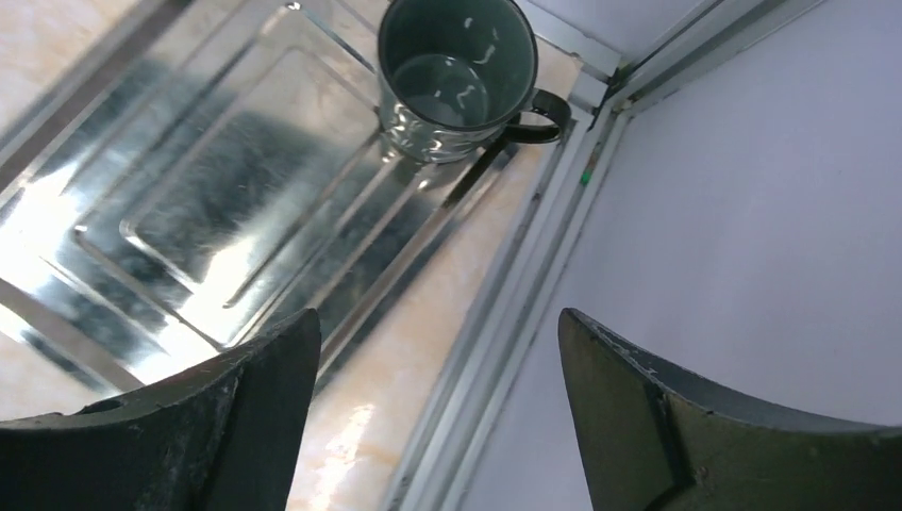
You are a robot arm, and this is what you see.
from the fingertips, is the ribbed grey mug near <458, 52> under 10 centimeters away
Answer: no
